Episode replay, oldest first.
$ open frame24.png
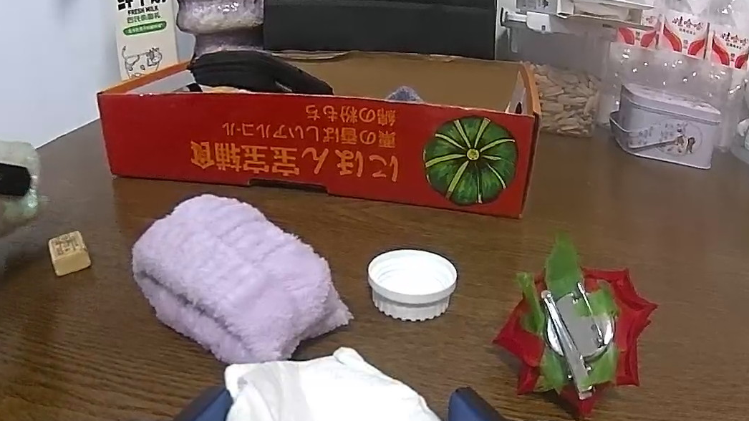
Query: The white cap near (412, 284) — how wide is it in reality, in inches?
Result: approximately 1.6 inches
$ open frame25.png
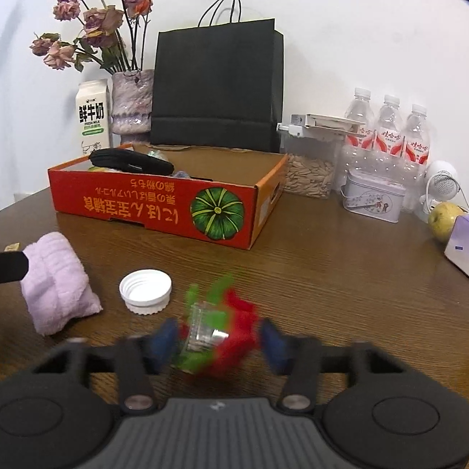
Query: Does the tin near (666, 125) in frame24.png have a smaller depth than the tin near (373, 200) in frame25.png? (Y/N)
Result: N
